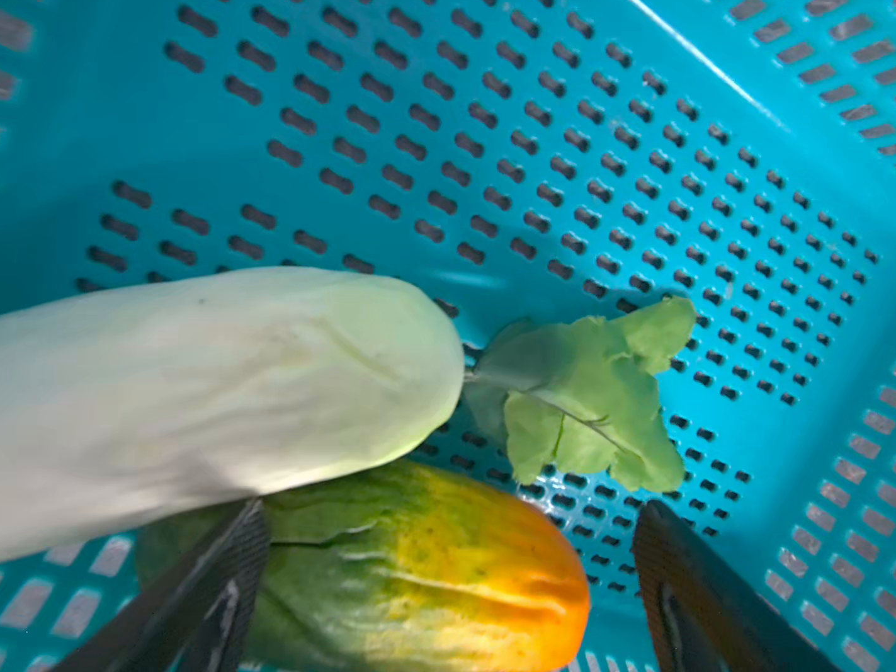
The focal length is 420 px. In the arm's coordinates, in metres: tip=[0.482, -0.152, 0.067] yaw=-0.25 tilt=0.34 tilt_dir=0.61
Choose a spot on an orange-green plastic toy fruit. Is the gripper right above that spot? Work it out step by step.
Orange-green plastic toy fruit: at (425, 575)
Where the gripper would land: (428, 476)
Gap right in the image ~ -0.003 m
Gap up in the image ~ -0.015 m
Image right, in the arm's axes = (cos(yaw), sin(yaw)) = (cos(-0.25), sin(-0.25)) = (0.969, -0.247)
Image up, in the arm's axes = (-sin(yaw), cos(yaw)) = (0.247, 0.969)
Move = gap right * image right + gap up * image up = -0.003 * (0.969, -0.247) + (-0.015) * (0.247, 0.969) = (-0.007, -0.014) m
Goal = tip + move = (0.482, -0.152) + (-0.007, -0.014) = (0.475, -0.166) m
Distance to move = sqrt((-0.007)**2 + (-0.014)**2) = 0.016 m
Lined up (within 0.02 m)? 0.016 < 0.02, so yes
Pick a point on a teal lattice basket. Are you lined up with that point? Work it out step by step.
Teal lattice basket: at (686, 51)
Where the gripper would land: (428, 476)
Gap right in the image ~ 0.096 m
Gap up in the image ~ 0.111 m
Image right, in the arm's axes = (cos(yaw), sin(yaw)) = (cos(-0.25), sin(-0.25)) = (0.969, -0.247)
Image up, in the arm's axes = (-sin(yaw), cos(yaw)) = (0.247, 0.969)
Move = gap right * image right + gap up * image up = 0.096 * (0.969, -0.247) + 0.111 * (0.247, 0.969) = (0.120, 0.084) m
Goal = tip + move = (0.482, -0.152) + (0.120, 0.084) = (0.602, -0.068) m
Distance to move = sqrt(0.120**2 + 0.084**2) = 0.146 m
Lined up (within 0.02 m)? 0.146 >= 0.02, so no
